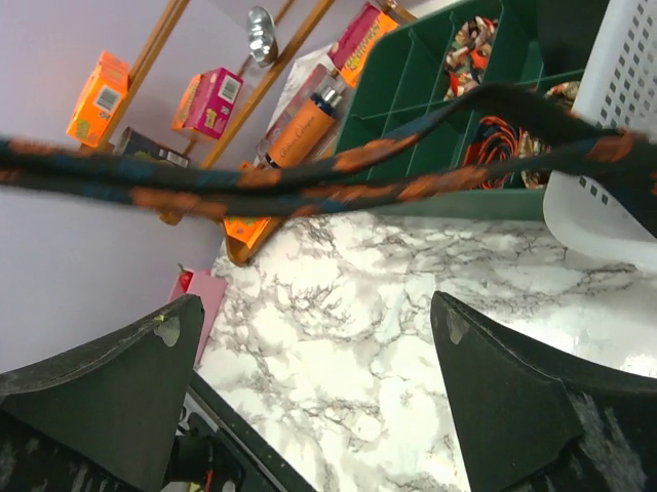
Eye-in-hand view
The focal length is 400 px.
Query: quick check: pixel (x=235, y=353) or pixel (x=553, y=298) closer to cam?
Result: pixel (x=553, y=298)
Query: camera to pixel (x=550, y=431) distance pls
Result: 0.068m
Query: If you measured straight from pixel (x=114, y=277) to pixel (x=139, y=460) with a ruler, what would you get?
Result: 0.769m
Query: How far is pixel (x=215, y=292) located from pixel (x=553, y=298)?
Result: 0.595m
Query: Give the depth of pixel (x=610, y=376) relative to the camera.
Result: 0.071m
